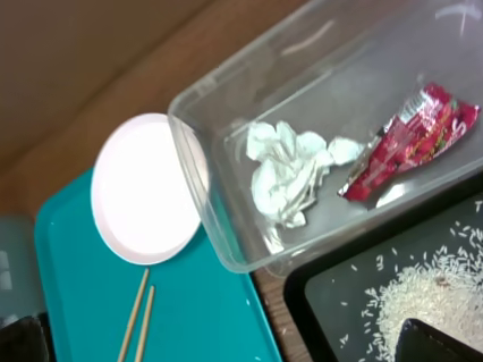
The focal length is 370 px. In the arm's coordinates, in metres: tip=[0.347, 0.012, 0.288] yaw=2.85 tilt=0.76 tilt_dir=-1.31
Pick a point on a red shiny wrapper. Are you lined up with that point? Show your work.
Red shiny wrapper: pixel (408, 143)
Going straight down, the gripper lands at: (356, 294)
Error right in the picture ≈ 0.056 m
Error up in the picture ≈ 0.136 m
Picture right, in the arm's axes = (cos(yaw), sin(yaw)) = (cos(2.85), sin(2.85)) = (-0.958, 0.287)
Picture up, in the arm's axes = (-sin(yaw), cos(yaw)) = (-0.287, -0.958)
Move = error right × picture right + error up × picture up = 0.056 × (-0.958, 0.287) + 0.136 × (-0.287, -0.958) = (-0.093, -0.114) m
Target = tip + move = (0.347, 0.012) + (-0.093, -0.114) = (0.254, -0.102) m
Length of the move = √((-0.093)² + (-0.114)²) = 0.147 m
Lined up (within 0.02 m)? 0.147 ≥ 0.02, so no
